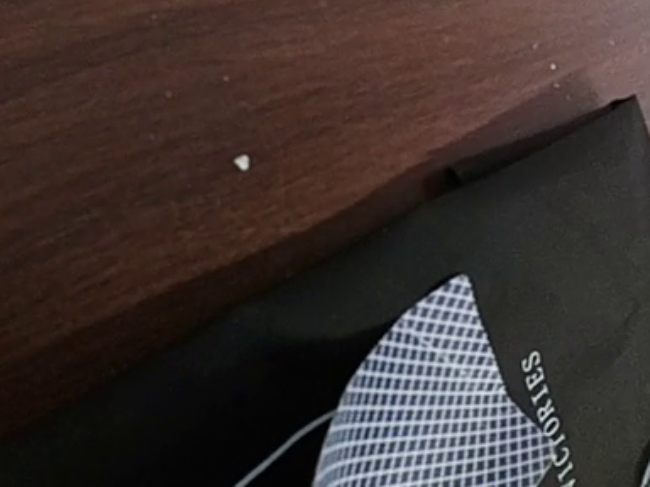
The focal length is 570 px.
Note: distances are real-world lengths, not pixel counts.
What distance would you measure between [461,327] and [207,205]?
0.068 metres

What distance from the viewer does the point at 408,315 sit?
0.424 ft

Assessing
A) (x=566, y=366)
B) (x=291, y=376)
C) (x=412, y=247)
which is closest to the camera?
(x=291, y=376)

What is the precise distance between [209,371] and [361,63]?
0.305 feet

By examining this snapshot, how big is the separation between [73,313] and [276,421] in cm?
4.4

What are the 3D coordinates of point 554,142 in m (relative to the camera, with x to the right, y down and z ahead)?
(0.073, -0.032, 0.169)

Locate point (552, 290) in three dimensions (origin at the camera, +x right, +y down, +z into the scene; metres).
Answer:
(0.067, 0.014, 0.159)

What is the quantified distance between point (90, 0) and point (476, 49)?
0.405ft

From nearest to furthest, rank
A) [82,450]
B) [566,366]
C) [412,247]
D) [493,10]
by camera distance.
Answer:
[82,450], [412,247], [566,366], [493,10]

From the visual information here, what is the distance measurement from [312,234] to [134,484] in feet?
0.222

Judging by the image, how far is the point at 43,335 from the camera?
0.096m

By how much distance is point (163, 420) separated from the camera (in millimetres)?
95

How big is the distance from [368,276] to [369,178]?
30 millimetres

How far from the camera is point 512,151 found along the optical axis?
165 mm

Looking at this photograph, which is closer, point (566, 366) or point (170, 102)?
point (170, 102)

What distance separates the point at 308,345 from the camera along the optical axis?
114 millimetres

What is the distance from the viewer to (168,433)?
9.5cm

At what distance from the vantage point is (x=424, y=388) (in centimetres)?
12.8

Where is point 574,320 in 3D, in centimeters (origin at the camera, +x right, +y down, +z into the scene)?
(7.7, 2.4, 16.4)

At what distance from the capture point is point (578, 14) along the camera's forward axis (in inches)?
9.01

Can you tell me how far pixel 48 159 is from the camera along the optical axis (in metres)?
0.102

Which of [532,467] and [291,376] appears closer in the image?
[291,376]

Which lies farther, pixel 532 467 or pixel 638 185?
pixel 638 185
